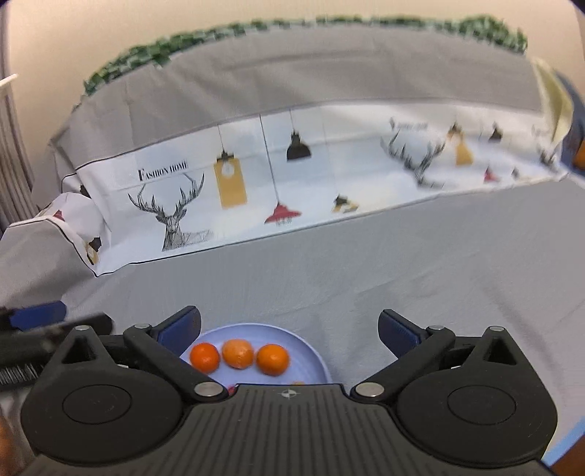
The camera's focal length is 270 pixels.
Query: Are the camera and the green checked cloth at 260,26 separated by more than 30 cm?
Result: yes
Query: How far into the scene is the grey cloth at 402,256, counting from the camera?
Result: 41.9 cm
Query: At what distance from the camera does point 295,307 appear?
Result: 36.9 cm
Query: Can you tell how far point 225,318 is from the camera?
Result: 37.1 cm
